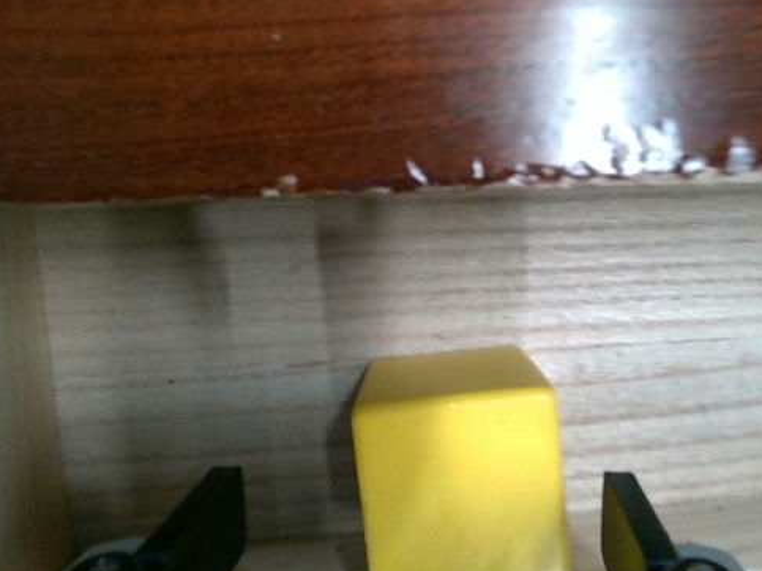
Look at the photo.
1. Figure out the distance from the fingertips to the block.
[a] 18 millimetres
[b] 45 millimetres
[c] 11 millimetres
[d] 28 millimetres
d
